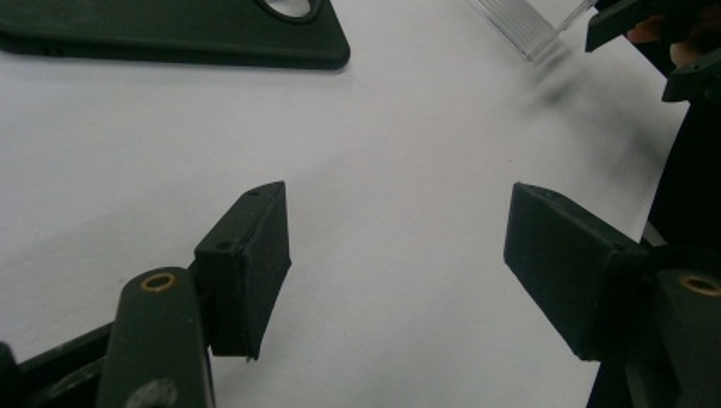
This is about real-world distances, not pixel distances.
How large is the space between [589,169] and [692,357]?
282mm

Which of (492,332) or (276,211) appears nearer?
(276,211)

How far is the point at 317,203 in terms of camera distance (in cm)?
17.5

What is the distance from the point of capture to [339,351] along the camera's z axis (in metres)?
0.150

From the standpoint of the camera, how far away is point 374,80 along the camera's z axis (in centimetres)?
23.1

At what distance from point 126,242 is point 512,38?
0.340m

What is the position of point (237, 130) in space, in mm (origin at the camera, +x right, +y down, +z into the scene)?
(-58, -35, 174)

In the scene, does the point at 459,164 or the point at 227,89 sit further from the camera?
the point at 459,164

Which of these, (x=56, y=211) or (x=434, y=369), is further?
(x=434, y=369)

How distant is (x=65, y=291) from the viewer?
0.121 m

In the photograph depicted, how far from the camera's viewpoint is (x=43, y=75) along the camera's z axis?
0.485 feet

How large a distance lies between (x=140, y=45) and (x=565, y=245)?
0.183m

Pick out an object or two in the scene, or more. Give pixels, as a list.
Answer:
- clear tray (529, 22)

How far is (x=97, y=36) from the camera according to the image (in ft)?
0.507

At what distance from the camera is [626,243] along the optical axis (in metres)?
0.072

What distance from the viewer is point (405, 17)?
0.276 metres

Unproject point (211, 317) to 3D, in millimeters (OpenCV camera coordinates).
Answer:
(-30, 22, 73)

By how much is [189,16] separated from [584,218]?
0.190 meters
